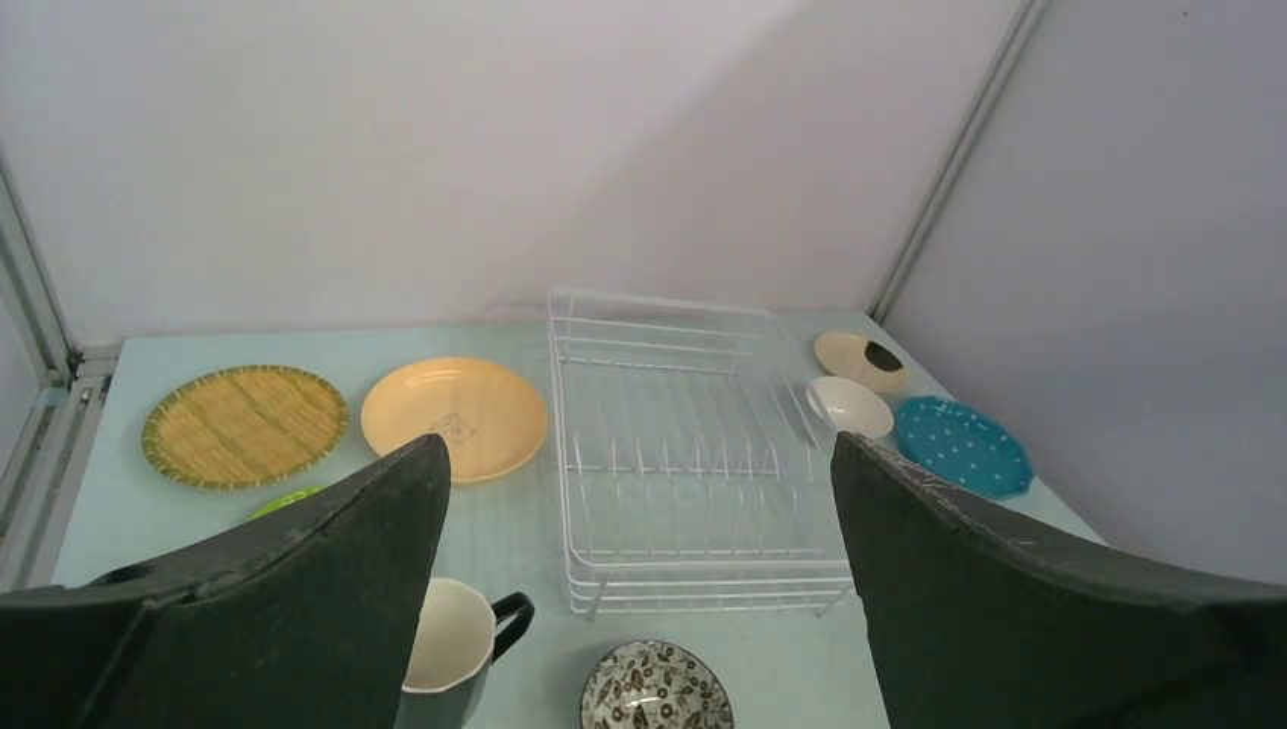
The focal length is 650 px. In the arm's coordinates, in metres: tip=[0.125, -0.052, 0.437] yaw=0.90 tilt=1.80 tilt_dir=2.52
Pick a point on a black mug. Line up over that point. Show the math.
Black mug: at (457, 646)
Spot straight below the gripper: below the picture
Offset right in the picture ≈ -0.056 m
Offset up in the picture ≈ 0.125 m
Picture right, in the arm's axes = (cos(yaw), sin(yaw)) = (cos(0.90), sin(0.90)) = (0.622, 0.783)
Picture up, in the arm's axes = (-sin(yaw), cos(yaw)) = (-0.783, 0.622)
Move = offset right × picture right + offset up × picture up = -0.056 × (0.622, 0.783) + 0.125 × (-0.783, 0.622) = (-0.133, 0.034) m
New position = tip + move = (0.125, -0.052) + (-0.133, 0.034) = (-0.008, -0.018) m
Length of the move = √((-0.133)² + 0.034²) = 0.137 m
Already lined up (within 0.02 m)? 0.137 ≥ 0.02, so no
